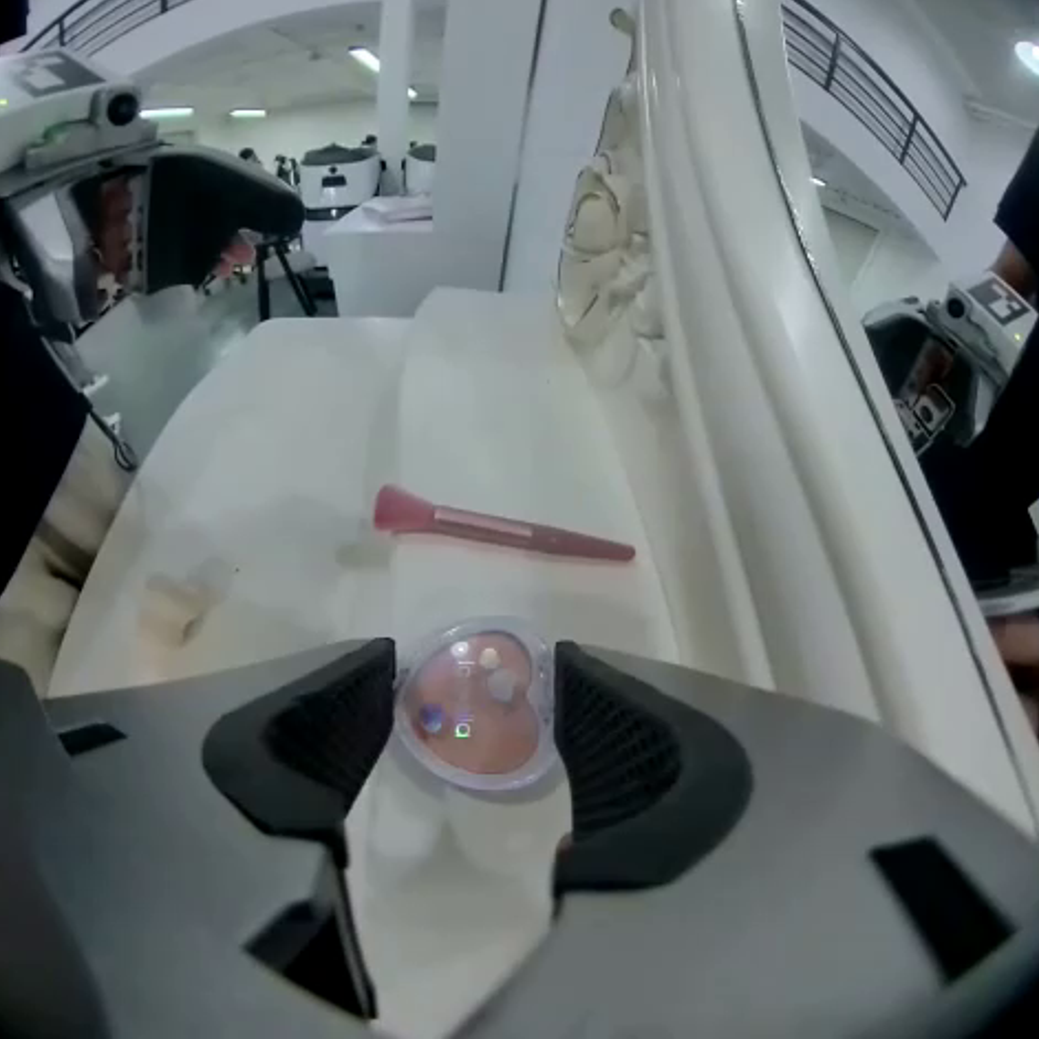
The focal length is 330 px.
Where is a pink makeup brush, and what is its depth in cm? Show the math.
Position in the image: (504, 532)
Endpoints: (376, 505), (601, 562)
Size in pixels = √((601 - 376)² + (562 - 505)²) = 232 px
Real size ≈ 10.2 cm
Distance = focal length · real size / size in pixels = 330 · 10.2 / 232 = 14.5 cm
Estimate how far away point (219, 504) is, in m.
0.244
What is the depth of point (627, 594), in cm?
13.4
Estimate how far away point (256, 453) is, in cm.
28.3
